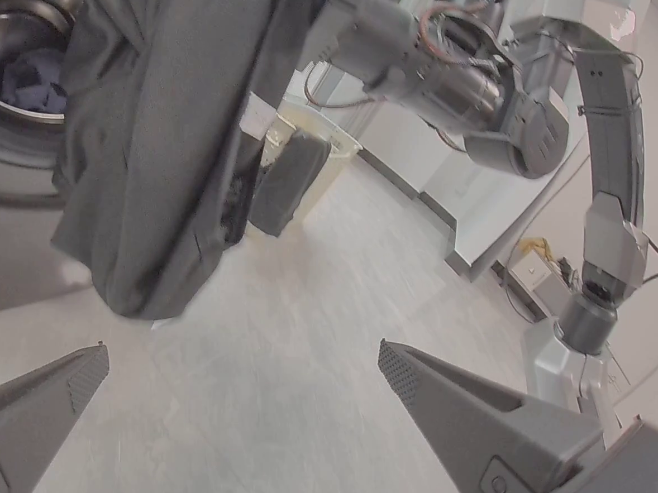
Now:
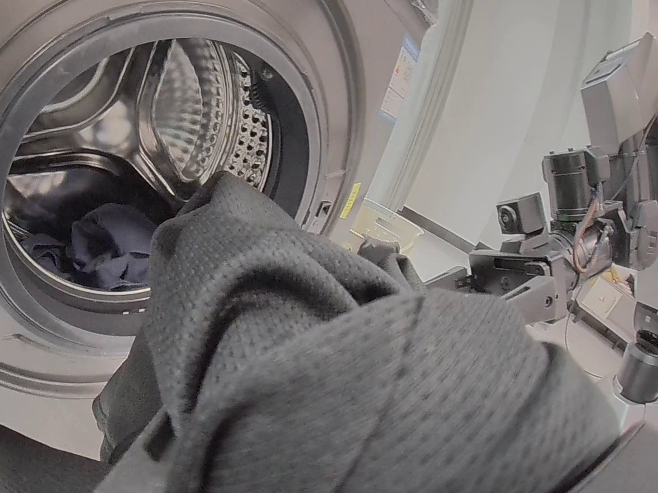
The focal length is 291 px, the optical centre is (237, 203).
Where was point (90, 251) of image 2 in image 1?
[16, 88]
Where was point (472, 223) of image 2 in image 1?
[421, 169]
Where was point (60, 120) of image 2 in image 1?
out of view
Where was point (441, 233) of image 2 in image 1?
[390, 173]
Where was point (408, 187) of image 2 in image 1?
[365, 123]
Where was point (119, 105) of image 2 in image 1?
out of view
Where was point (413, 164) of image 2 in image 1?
[374, 101]
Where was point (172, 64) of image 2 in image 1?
out of view
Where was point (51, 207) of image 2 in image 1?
out of view
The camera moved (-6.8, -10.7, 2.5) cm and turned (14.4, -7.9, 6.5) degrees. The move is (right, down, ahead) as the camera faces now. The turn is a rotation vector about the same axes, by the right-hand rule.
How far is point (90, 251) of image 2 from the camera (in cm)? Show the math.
Match in image 1: (16, 88)
Lens distortion: too large to triangulate
Estimated depth ≈ 40.3 cm
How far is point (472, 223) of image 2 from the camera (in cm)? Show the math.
Match in image 1: (421, 169)
Lens distortion: too large to triangulate
Estimated depth ≈ 186.4 cm
